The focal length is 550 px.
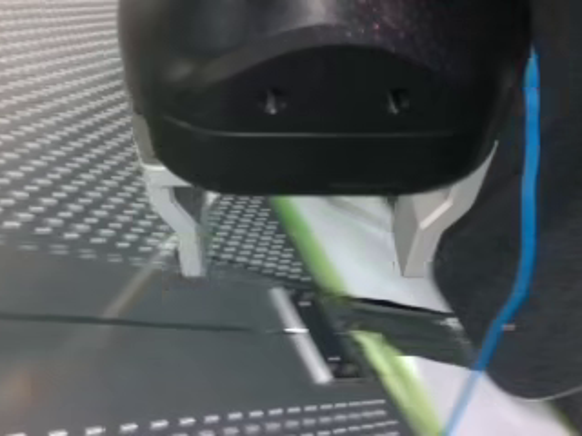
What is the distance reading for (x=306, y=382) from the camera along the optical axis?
42.4cm

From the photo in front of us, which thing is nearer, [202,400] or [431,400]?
[202,400]

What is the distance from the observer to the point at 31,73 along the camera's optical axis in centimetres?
48.0

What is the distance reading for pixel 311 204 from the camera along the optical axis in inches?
29.05

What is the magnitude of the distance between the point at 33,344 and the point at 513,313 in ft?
2.203

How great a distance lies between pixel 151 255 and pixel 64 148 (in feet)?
0.376

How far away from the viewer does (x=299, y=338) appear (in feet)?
1.518

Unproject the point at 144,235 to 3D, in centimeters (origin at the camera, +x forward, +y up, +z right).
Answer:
(41.8, -1.3, -11.2)

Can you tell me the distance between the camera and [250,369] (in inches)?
15.20

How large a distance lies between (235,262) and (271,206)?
160 millimetres

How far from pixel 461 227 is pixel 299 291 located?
1.561 feet

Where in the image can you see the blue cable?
(528, 182)

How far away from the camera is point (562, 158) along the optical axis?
803mm

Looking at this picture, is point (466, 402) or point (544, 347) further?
point (544, 347)

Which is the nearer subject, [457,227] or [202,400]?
[202,400]

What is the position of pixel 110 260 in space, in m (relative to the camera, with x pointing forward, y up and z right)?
(0.367, -0.029, -0.122)

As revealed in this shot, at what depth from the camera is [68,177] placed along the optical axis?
0.404 m

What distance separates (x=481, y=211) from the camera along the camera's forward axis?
878 millimetres
